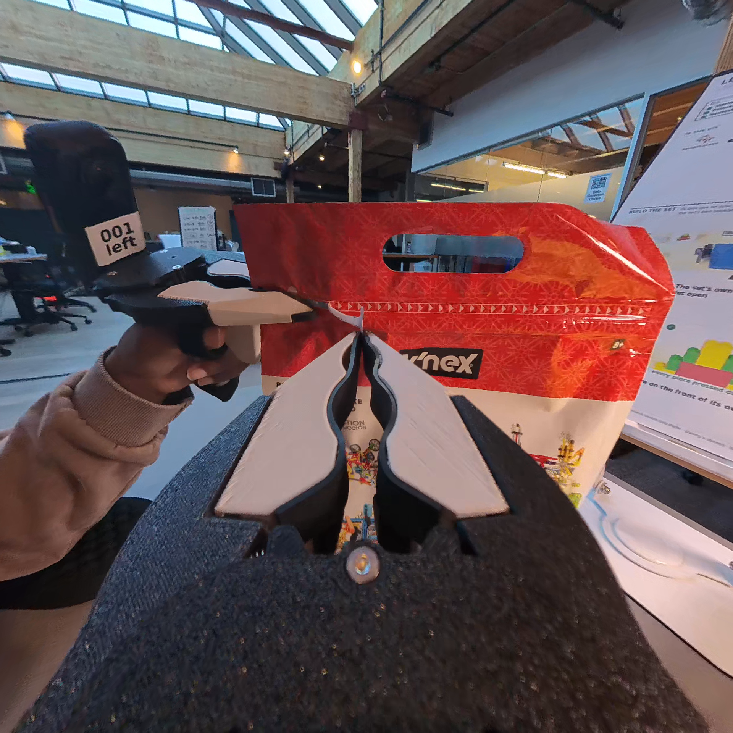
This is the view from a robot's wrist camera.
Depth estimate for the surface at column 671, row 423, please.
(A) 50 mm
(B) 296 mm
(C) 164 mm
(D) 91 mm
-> B
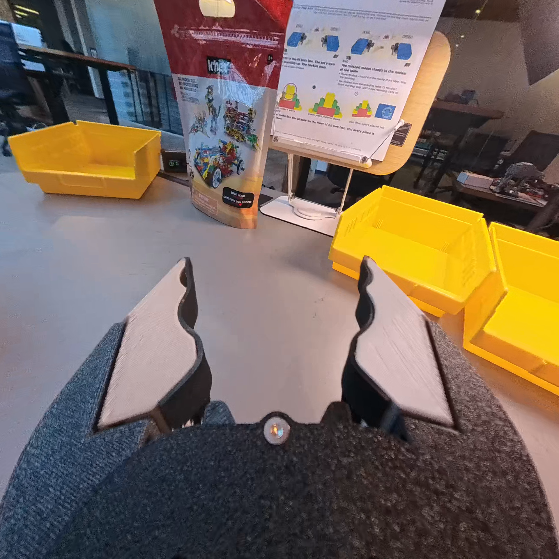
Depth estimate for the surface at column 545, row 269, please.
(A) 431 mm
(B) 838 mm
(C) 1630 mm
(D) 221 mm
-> A
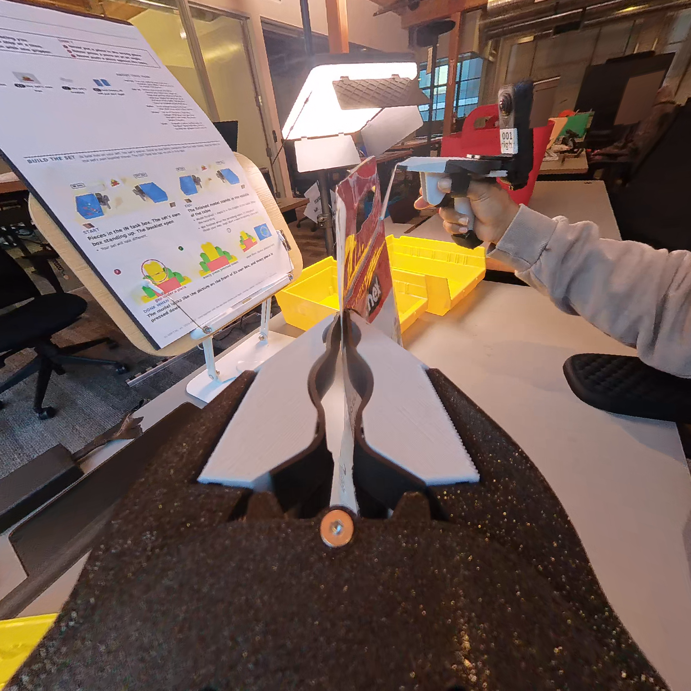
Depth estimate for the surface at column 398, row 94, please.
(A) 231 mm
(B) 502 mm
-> B
